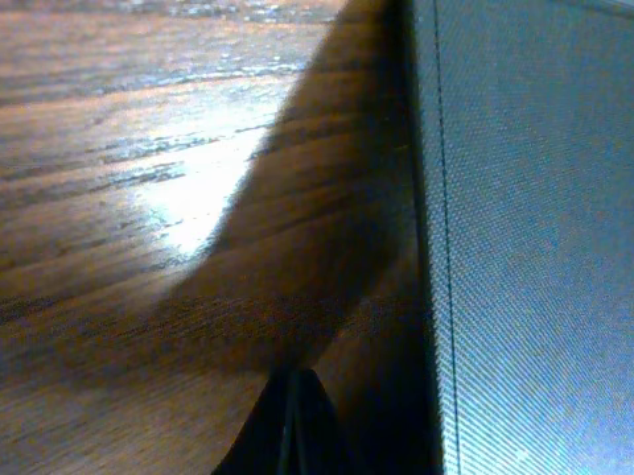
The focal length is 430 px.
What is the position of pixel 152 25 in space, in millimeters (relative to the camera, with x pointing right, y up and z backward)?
(-17, 22, -44)

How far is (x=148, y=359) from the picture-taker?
0.067m

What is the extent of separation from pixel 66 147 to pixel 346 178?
0.150 ft

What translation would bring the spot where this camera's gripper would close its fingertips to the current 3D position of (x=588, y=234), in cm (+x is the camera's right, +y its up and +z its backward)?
(6.9, 3.5, -0.8)

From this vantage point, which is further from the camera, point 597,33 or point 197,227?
point 597,33

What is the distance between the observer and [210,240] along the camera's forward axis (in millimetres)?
64

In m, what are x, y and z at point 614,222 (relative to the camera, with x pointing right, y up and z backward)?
(0.078, 0.004, -0.116)

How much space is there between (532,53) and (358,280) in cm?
5.6

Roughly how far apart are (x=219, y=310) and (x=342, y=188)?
3.1 cm

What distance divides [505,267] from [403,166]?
0.027m

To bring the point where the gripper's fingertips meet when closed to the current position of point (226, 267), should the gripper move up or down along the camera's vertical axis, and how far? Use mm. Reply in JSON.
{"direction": "up", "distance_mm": 29}

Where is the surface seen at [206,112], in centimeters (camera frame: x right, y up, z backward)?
(-1.4, 1.5, -5.3)

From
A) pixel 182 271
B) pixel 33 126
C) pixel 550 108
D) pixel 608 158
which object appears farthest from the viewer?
pixel 608 158

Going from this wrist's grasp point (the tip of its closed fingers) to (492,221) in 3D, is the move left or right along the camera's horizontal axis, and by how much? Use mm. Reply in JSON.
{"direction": "right", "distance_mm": 35}

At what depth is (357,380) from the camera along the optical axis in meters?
0.126

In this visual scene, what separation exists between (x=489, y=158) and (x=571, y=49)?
0.039 meters

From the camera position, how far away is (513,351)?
3.20 inches

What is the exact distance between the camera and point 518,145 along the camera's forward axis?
0.078 meters

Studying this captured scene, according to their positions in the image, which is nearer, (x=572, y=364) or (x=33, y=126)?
(x=33, y=126)

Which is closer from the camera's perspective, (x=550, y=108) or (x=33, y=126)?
(x=33, y=126)

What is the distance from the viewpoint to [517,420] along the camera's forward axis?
0.278ft

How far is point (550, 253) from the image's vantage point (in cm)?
9.0

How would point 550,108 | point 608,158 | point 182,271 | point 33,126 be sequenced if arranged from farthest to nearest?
point 608,158 > point 550,108 > point 182,271 > point 33,126

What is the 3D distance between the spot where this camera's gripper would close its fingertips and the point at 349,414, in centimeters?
4.5

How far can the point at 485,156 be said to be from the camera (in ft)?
0.232

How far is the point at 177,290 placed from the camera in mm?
64

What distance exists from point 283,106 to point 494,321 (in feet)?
0.168
